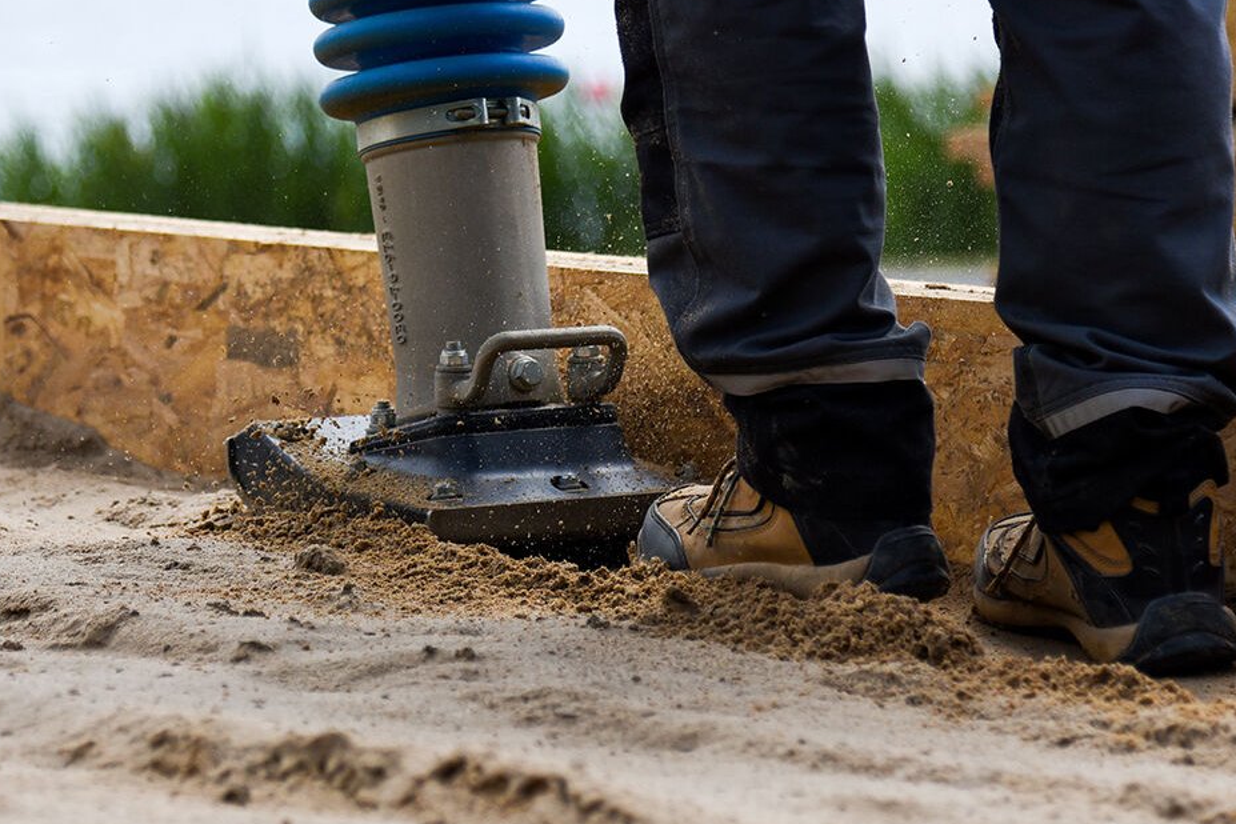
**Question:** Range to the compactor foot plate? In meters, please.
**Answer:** 2.59 m

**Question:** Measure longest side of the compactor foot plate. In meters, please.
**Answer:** 0.39 m

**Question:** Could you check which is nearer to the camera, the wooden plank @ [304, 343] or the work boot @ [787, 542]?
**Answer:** The work boot

